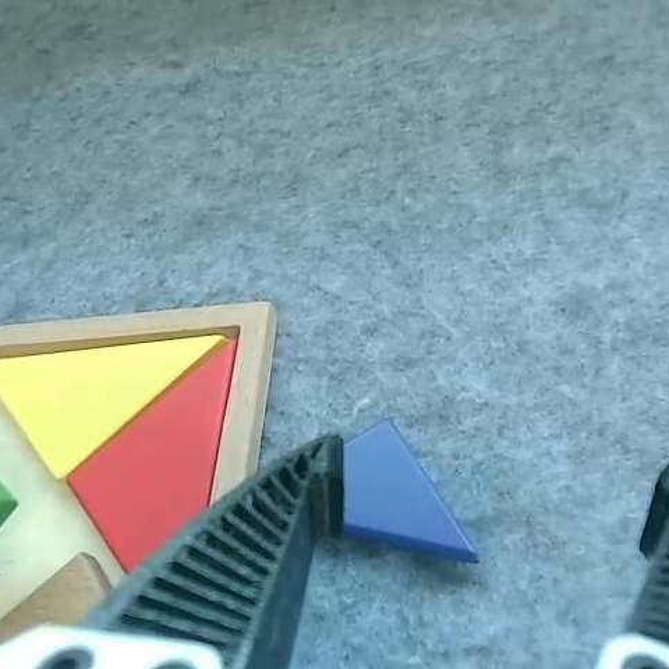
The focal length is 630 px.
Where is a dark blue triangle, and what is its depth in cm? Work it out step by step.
Position in the image: (395, 495)
Endpoints: (355, 536), (433, 487)
Span in pixels = √((433 − 355)² + (536 − 487)²) = 92 px
Physical span ≈ 2.5 cm
Depth = focal length × physical span ÷ span in pixels = 630 × 2.5 ÷ 92 = 17.1 cm
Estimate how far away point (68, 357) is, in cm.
22.1
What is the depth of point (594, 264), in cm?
21.2
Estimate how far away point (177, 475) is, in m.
0.188
